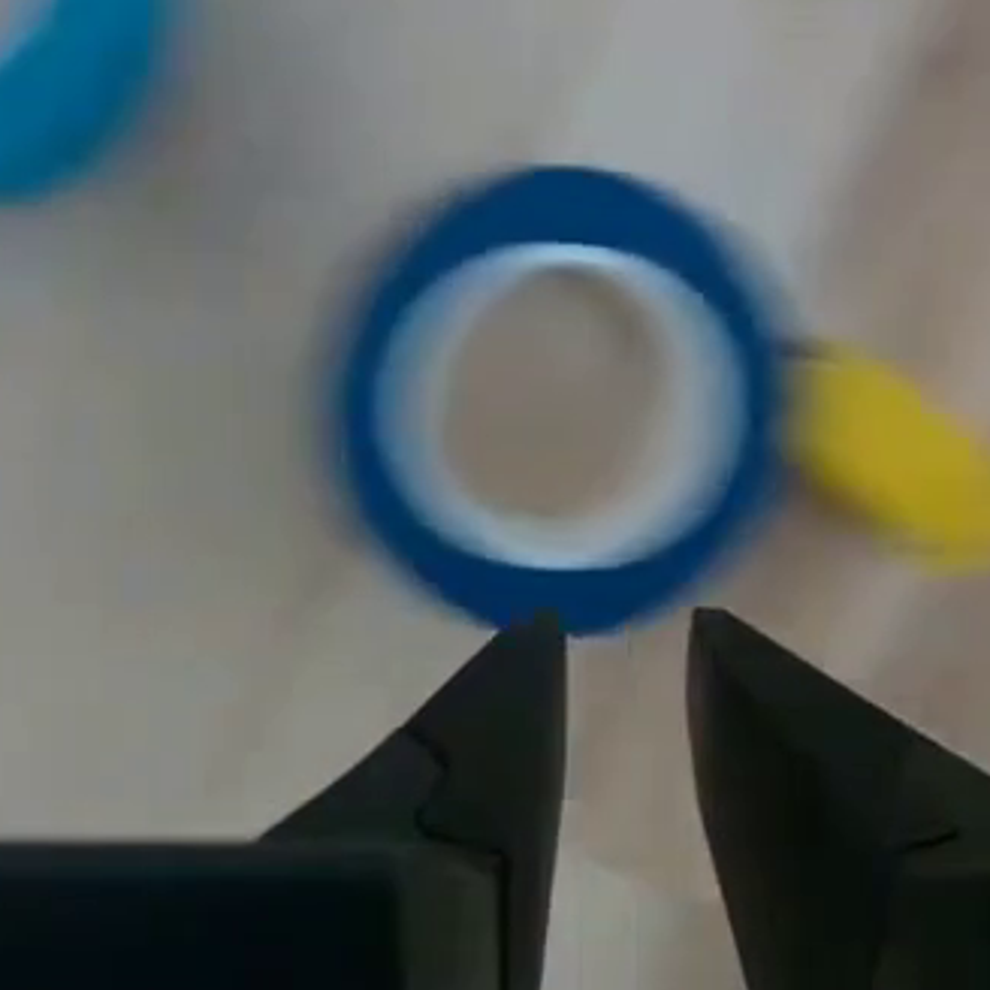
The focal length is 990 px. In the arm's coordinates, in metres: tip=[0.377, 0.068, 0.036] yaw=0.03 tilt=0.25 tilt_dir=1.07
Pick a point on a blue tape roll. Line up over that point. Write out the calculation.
Blue tape roll: at (556, 402)
Spot straight below the gripper: (587, 589)
Error right in the image ≈ -0.001 m
Error up in the image ≈ 0.023 m
Image right, in the arm's axes = (cos(yaw), sin(yaw)) = (cos(0.03), sin(0.03)) = (1.000, 0.030)
Image up, in the arm's axes = (-sin(yaw), cos(yaw)) = (-0.030, 1.000)
Move = error right × image right + error up × image up = -0.001 × (1.000, 0.030) + 0.023 × (-0.030, 1.000) = (-0.002, 0.023) m
Target = tip + move = (0.377, 0.068) + (-0.002, 0.023) = (0.375, 0.091) m
Length of the move = √((-0.002)² + 0.023²) = 0.023 m
Lined up before moving (within 0.02 m)? 0.023 ≥ 0.02, so no
